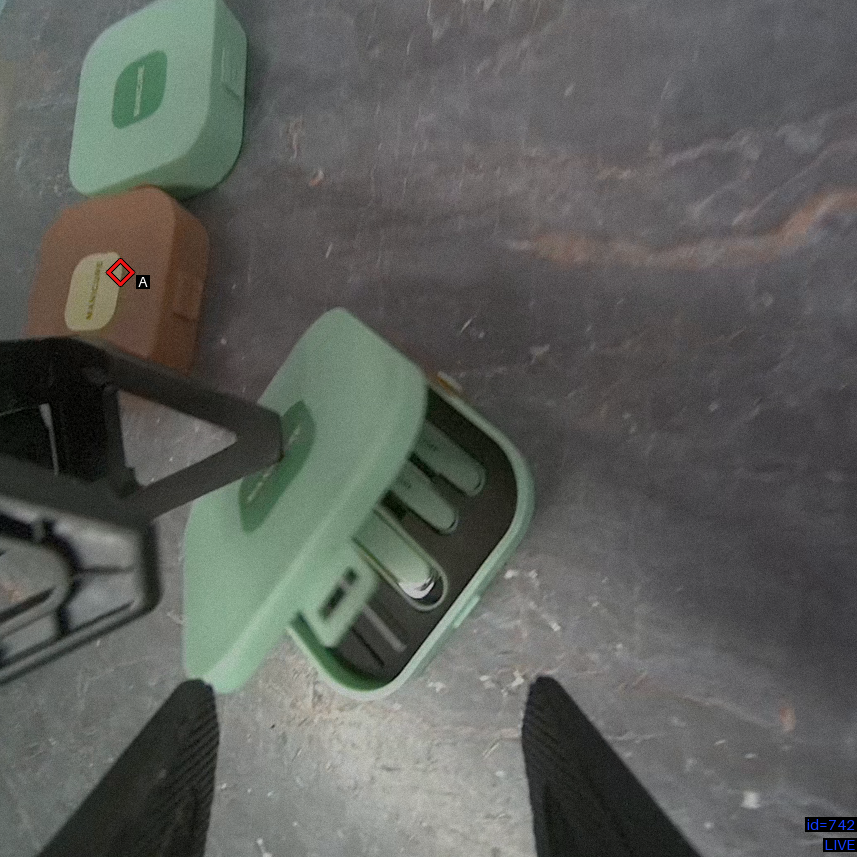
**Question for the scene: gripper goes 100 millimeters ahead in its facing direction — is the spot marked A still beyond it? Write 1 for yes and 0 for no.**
1

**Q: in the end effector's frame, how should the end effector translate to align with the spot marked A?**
133 millimeters left; 19 millimeters up

